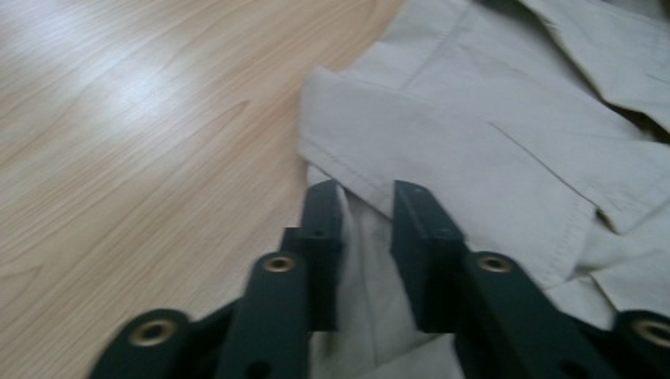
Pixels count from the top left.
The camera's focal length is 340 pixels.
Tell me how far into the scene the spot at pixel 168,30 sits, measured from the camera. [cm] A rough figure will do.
17 cm
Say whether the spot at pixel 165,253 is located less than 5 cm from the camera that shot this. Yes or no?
no
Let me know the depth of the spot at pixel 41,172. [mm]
126 mm
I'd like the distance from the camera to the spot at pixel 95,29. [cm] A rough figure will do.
17 cm
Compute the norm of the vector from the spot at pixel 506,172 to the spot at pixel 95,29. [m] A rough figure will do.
0.20 m
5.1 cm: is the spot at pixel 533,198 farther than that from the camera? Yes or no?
yes
